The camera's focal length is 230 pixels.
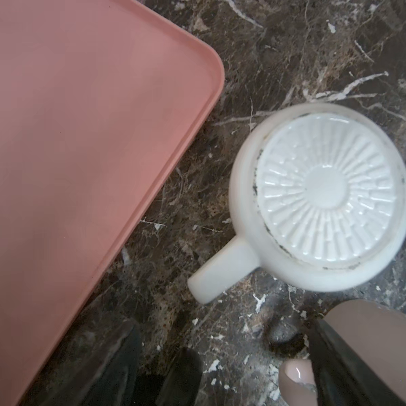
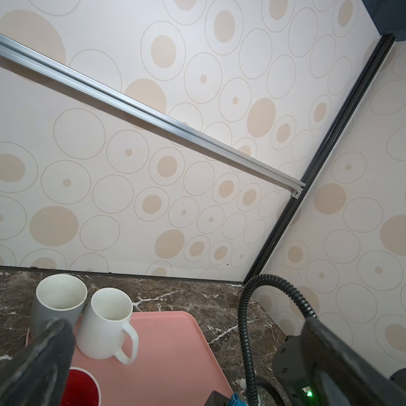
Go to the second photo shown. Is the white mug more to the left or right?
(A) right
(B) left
B
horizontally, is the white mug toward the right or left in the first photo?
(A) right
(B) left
A
